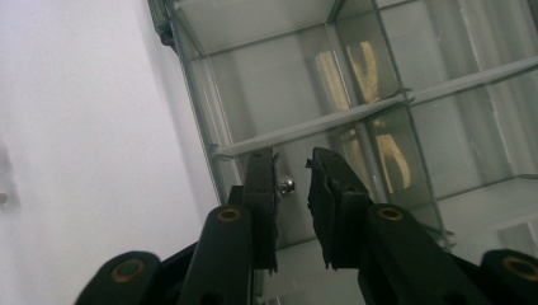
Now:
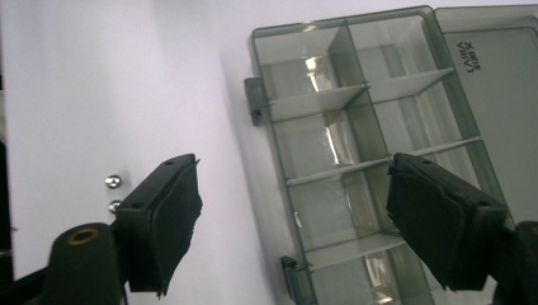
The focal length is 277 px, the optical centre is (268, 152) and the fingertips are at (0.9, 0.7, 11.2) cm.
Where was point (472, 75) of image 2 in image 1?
out of view
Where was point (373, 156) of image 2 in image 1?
[381, 94]
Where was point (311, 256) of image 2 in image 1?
[282, 256]
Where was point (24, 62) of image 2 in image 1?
out of view
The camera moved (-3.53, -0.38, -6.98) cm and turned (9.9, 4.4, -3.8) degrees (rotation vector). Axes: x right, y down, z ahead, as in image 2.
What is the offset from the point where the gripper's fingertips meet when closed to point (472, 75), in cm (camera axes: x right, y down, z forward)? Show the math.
Same point in image 1: out of view, so can't triangulate
Depth by eye ≈ 21.8 cm
Right of the camera ≈ 16.3 cm
Down from the camera ≈ -6.1 cm
Offset = (right, down, depth) - fingertips = (16.3, -6.1, 21.8) - (0.9, 0.7, 11.2) = (15.4, -6.8, 10.6) cm
Between the fingers? no
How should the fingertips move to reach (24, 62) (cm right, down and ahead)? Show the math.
Same point in image 1: out of view, so can't triangulate
Depth by eye ≈ 19.7 cm
Right of the camera = (x - centre x) * depth / focal length = (24 - 268) * 19.7 / 277 = -17.4 cm
Down from the camera = (y - centre y) * depth / focal length = (62 - 152) * 19.7 / 277 = -6.4 cm
Offset = (right, down, depth) - fingertips = (-17.4, -6.4, 19.7) - (0.9, 0.7, 11.2) = (-18.3, -7.1, 8.5) cm
Between the fingers? no
